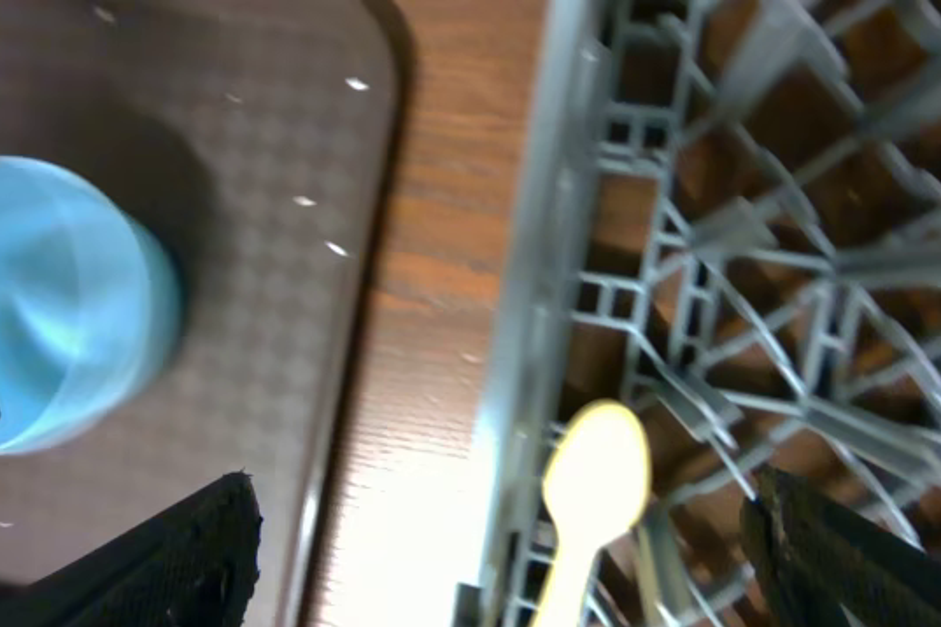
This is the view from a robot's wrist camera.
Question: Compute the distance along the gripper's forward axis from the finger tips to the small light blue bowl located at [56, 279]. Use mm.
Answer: 179 mm.

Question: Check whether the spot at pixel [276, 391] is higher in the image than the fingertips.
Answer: Yes.

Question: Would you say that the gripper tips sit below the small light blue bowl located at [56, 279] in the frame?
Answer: Yes.

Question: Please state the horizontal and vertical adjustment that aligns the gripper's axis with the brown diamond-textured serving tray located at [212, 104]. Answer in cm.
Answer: 13.2 cm left, then 5.0 cm up.

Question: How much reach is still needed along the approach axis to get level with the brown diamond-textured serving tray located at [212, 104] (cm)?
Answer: 20.7 cm.

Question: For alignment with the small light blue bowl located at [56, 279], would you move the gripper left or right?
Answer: Left.

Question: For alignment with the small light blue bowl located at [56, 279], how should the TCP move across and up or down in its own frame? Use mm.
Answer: 211 mm left, then 27 mm down.

